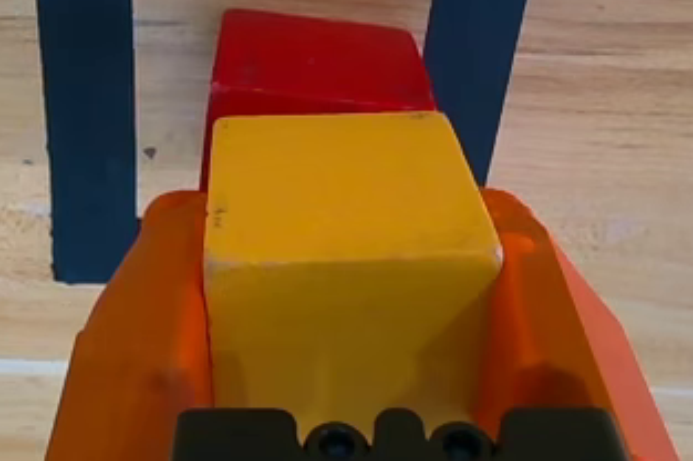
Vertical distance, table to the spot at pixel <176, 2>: 0 mm
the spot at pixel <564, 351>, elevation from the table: 97 mm
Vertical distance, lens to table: 175 mm
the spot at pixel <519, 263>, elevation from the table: 79 mm
